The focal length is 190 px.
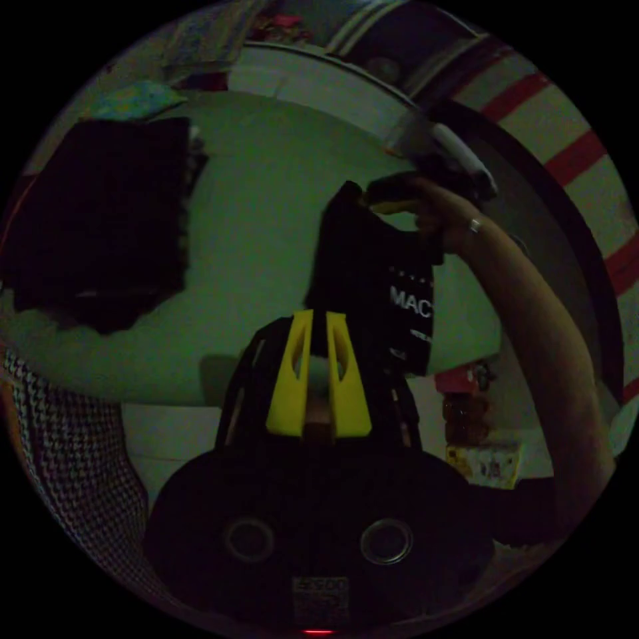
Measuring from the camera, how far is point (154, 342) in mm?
275
